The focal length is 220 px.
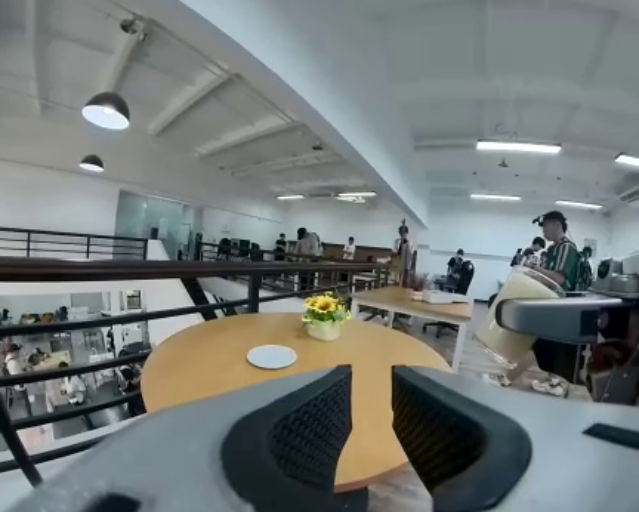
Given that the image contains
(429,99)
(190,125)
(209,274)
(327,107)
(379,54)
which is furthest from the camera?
(190,125)

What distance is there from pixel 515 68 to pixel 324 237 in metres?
6.073

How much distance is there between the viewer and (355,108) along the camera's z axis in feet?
6.698

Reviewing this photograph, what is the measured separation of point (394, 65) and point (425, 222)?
155.89 inches

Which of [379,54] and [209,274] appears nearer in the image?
[209,274]

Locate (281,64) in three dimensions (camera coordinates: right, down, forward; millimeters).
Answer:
(-302, -1229, 1214)

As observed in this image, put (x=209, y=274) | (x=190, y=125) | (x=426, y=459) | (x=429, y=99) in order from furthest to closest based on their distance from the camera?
(x=190, y=125) > (x=429, y=99) > (x=209, y=274) > (x=426, y=459)

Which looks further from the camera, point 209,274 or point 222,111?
point 222,111

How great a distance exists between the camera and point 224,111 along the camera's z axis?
13.551 ft

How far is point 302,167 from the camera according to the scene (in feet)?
20.454

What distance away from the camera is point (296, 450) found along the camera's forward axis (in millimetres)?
70

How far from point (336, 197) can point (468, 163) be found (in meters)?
3.796

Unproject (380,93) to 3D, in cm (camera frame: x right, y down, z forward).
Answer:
(71.4, -215.4, 248.8)

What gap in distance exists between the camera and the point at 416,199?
452.3 cm

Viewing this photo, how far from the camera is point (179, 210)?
598.9 cm

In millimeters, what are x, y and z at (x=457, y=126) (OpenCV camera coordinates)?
(2350, -2362, 3135)

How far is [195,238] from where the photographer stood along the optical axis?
20.770ft

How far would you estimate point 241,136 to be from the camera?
4.878m

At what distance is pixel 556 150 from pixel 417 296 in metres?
2.992

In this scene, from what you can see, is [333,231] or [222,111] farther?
[333,231]

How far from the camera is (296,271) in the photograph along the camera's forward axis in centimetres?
169.5

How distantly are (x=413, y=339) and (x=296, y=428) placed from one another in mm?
990

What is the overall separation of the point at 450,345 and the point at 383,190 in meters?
2.543
